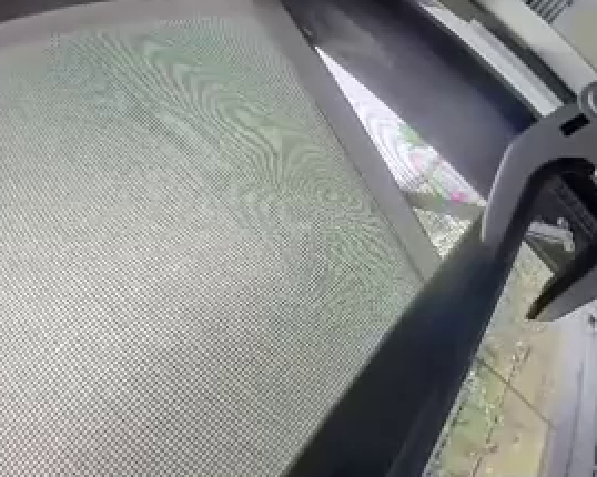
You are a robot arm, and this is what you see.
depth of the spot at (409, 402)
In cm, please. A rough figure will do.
approx. 10cm

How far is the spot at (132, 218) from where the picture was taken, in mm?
approx. 383mm

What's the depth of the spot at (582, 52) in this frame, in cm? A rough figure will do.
approx. 195cm

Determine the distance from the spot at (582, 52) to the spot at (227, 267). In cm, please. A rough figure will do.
approx. 308cm

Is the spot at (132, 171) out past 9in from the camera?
yes

